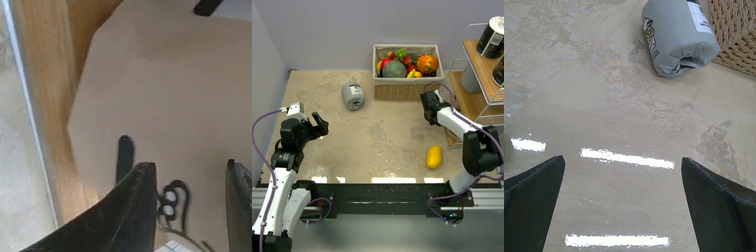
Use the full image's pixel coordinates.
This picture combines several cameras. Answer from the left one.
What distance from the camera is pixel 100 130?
192 mm

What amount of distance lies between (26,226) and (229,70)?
13.5 cm

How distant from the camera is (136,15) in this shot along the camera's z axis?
0.193m

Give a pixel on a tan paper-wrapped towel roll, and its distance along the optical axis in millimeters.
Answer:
(246, 125), 143 millimeters

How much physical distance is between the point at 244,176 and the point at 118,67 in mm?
79

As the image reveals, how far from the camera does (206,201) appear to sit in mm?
155

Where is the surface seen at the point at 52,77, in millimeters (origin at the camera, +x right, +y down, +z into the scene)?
(-31, -21, 209)

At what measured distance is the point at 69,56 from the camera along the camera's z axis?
207 mm

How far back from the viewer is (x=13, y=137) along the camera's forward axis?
0.721 feet

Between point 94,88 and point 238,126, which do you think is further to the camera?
point 94,88

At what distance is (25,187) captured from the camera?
0.757ft

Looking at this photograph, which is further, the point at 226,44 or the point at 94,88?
the point at 94,88

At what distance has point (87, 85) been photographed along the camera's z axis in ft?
0.655

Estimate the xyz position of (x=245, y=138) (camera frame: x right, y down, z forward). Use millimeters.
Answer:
(36, 4, 143)

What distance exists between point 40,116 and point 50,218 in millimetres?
56

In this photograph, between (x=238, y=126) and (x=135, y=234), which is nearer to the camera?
(x=135, y=234)

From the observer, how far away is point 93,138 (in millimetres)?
197

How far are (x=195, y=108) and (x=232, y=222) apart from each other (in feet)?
0.160
